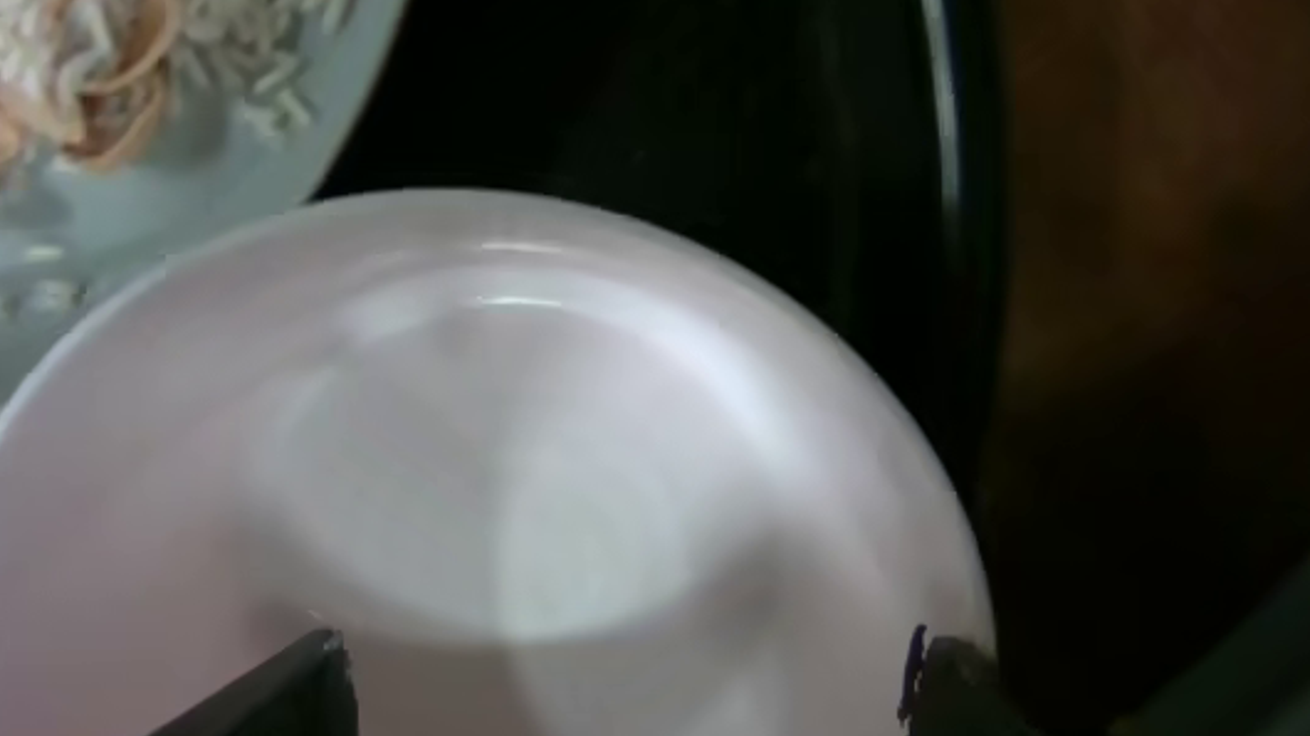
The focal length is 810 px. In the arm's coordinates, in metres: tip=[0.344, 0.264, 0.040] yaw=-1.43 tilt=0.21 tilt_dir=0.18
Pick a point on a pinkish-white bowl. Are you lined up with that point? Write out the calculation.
Pinkish-white bowl: at (470, 507)
Going straight down, the gripper lands at: (635, 542)
Gap right in the image ≈ -0.027 m
Gap up in the image ≈ 0.006 m
Image right, in the arm's axes = (cos(yaw), sin(yaw)) = (cos(-1.43), sin(-1.43)) = (0.140, -0.990)
Image up, in the arm's axes = (-sin(yaw), cos(yaw)) = (0.990, 0.140)
Move = gap right × image right + gap up × image up = -0.027 × (0.140, -0.990) + 0.006 × (0.990, 0.140) = (0.002, 0.028) m
New position = tip + move = (0.344, 0.264) + (0.002, 0.028) = (0.346, 0.292) m
Distance to move = √(0.002² + 0.028²) = 0.028 m
Lined up (within 0.02 m)? 0.028 ≥ 0.02, so no
